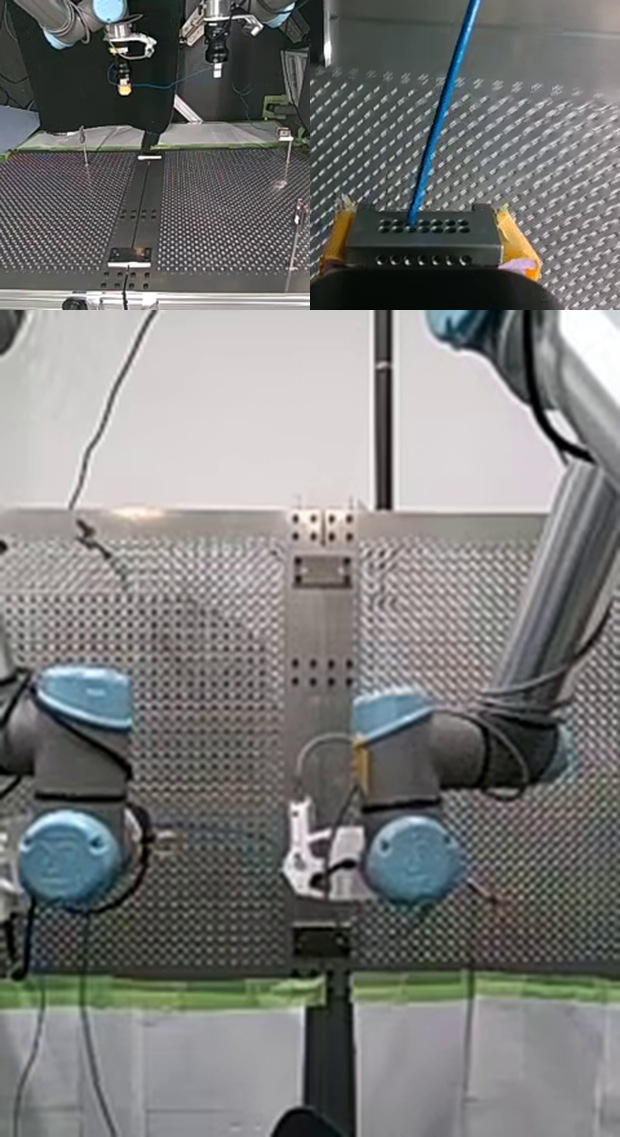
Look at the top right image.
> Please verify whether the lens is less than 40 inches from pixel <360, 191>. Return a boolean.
true
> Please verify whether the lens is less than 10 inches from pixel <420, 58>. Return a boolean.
false
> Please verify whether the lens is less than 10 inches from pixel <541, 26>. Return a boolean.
false
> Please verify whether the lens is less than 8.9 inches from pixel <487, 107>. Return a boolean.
false
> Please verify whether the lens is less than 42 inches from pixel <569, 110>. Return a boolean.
true
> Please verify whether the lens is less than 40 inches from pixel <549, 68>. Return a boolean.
true
